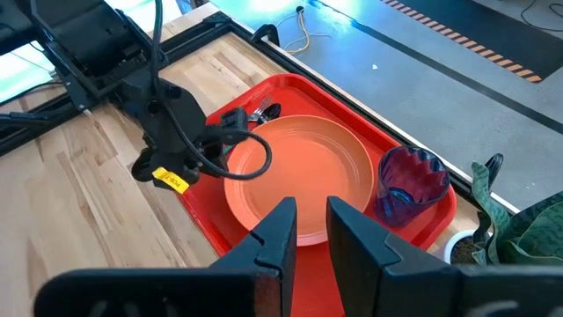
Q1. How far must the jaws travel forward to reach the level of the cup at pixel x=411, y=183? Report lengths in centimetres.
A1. approx. 29.4 cm

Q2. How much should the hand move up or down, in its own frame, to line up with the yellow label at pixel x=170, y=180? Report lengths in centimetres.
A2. down: 8.6 cm

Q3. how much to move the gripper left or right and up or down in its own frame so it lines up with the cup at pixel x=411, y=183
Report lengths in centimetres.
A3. right: 17.8 cm and down: 12.9 cm

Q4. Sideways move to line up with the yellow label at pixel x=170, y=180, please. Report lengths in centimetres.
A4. left: 14.9 cm

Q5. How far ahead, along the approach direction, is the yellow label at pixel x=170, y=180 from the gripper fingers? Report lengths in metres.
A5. approx. 0.213 m

